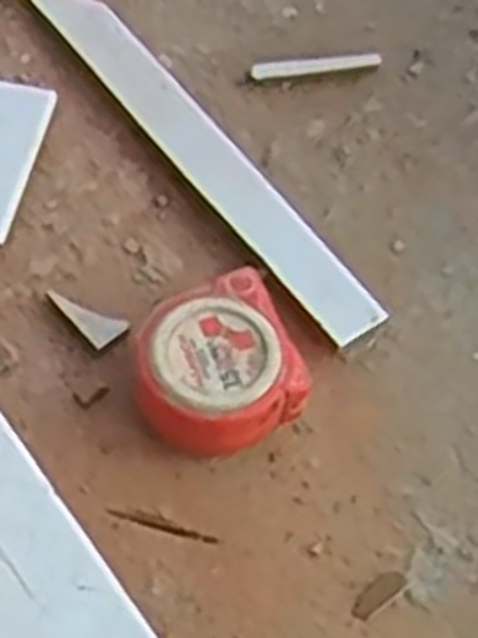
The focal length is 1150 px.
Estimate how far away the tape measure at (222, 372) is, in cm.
54.0
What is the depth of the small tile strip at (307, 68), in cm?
63.6
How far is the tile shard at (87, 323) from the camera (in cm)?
57.7
